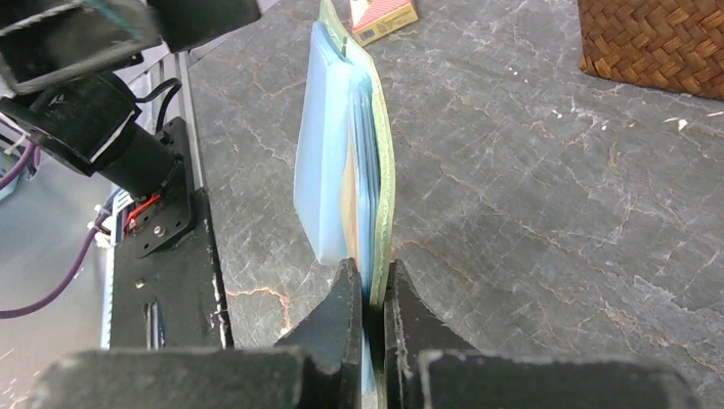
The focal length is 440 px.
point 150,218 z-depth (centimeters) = 46
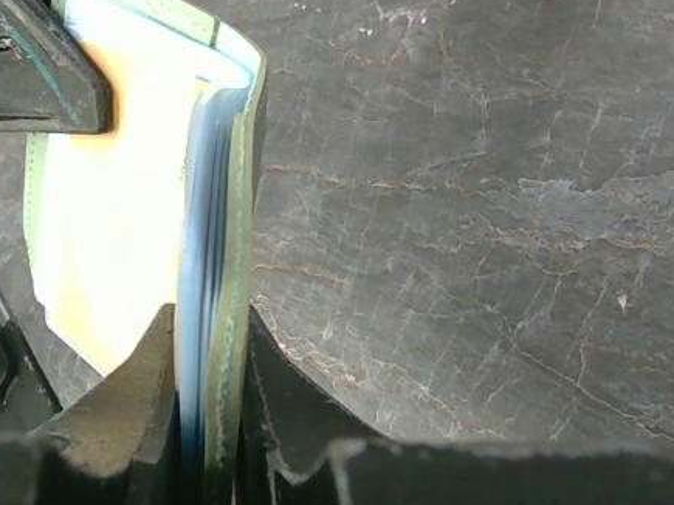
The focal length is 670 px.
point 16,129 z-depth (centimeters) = 17
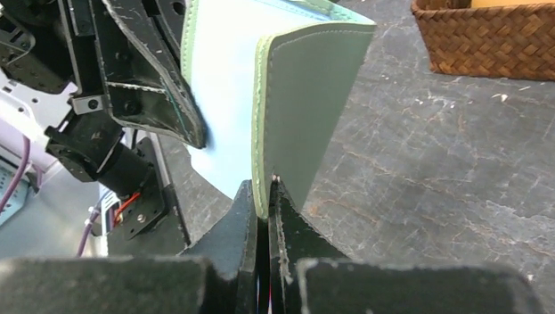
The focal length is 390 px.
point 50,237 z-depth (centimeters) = 63
